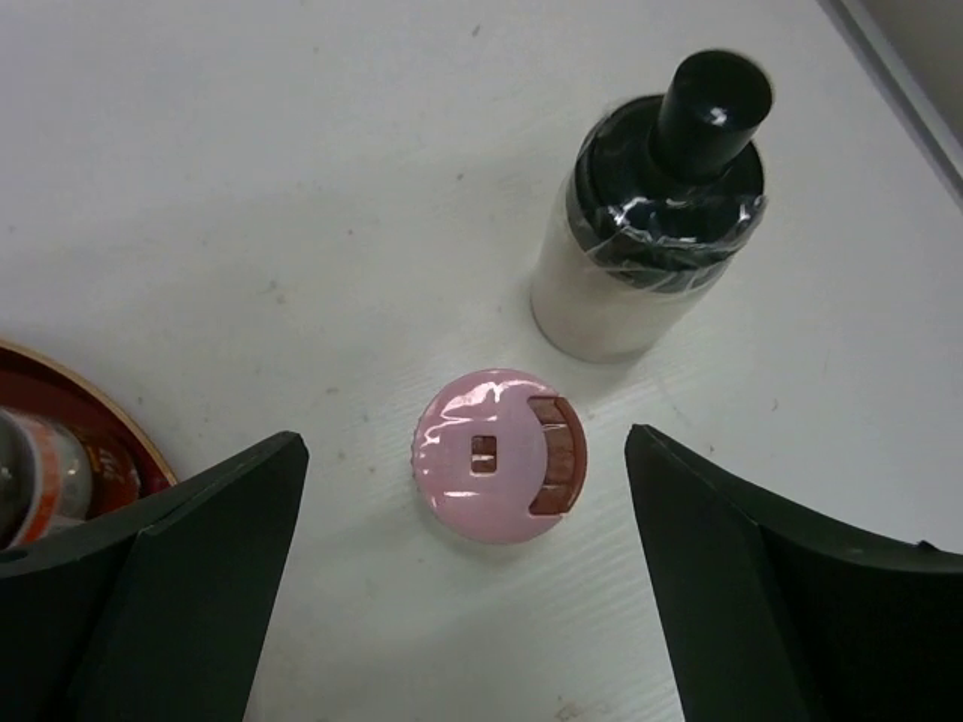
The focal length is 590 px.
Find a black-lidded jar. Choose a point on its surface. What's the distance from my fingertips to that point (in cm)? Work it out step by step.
Where the fingertips would meet: pixel (464, 443), depth ≈ 14.9 cm
Black-lidded jar: pixel (659, 202), depth ≈ 16.6 cm
Ahead = object depth − fingertip depth = 16.6 − 14.9 = 1.7 cm
Right of the fingertips ≈ 5.4 cm
Down from the fingertips ≈ -6.5 cm
Distance = √(ahead² + right² + down²) = √(1.7² + 5.4² + (-6.5)²) = 8.6 cm
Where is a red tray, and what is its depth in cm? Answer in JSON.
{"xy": [38, 387], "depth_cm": 25.7}
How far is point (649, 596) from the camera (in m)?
0.25
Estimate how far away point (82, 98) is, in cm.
30.1
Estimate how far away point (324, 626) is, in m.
0.24
